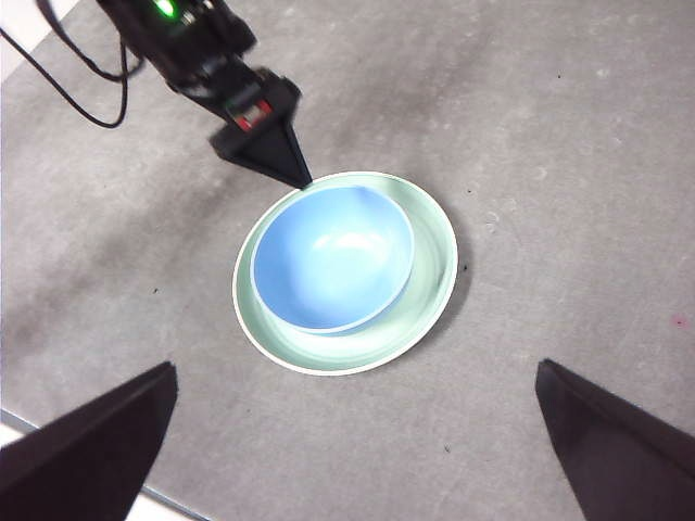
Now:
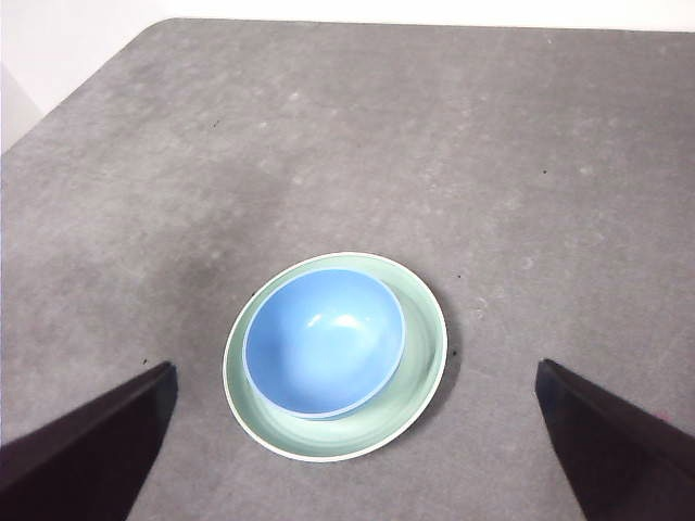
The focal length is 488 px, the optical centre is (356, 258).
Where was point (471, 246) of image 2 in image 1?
[482, 160]
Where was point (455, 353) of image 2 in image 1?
[466, 267]
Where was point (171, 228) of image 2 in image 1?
[170, 158]
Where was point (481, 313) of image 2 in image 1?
[492, 226]
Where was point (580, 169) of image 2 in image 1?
[597, 72]
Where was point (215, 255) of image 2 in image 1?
[217, 183]
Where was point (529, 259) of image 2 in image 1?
[542, 170]
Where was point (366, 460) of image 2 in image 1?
[379, 373]
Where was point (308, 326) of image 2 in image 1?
[316, 246]
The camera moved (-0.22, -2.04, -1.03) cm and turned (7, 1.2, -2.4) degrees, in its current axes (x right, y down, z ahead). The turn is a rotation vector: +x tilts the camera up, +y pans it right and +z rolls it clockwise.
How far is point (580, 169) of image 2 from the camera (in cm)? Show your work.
Match in image 1: (597, 72)
Lens distortion: small
Without the rotation = (597, 72) rotated by (-7, -1.2, 2.4) degrees = (582, 148)
Disparity in y = 148 - 169 = -21 px
Pixels from centre = 148 - 258 = -110 px
Depth = (focal length * move down - pixels from centre * move ahead) / disparity = (488 * (-2.04) - (-110) * (-1.03)) / (-21) = (-995.52 - 113.3) / (-21) = -1108.82 / (-21) = 52.8 cm
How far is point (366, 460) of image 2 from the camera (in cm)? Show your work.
Match in image 1: (379, 373)
Lens distortion: small
Without the rotation = (379, 373) rotated by (-7, -1.2, 2.4) degrees = (363, 439)
Disparity in y = 439 - 460 = -21 px
Pixels from centre = 439 - 258 = 181 px
Depth = (focal length * move down - pixels from centre * move ahead) / disparity = (488 * (-2.04) - 181 * (-1.03)) / (-21) = (-995.52 - (-186.43)) / (-21) = -809.09 / (-21) = 38.5 cm
